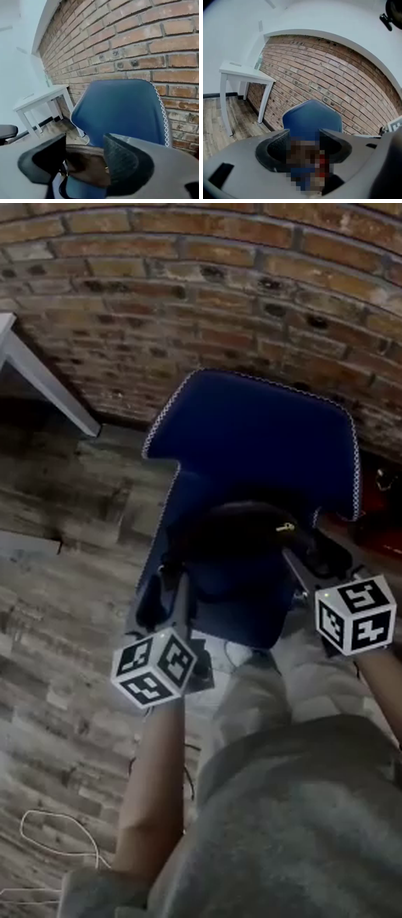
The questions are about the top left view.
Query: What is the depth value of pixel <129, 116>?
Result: 27.4 centimetres.
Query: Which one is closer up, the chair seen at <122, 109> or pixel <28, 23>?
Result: The chair seen at <122, 109>.
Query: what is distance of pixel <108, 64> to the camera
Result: 44.1 centimetres.
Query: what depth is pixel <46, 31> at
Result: 67.2 centimetres.
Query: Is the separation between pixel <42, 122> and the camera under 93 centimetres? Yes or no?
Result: No.
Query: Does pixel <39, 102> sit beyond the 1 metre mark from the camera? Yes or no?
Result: No.
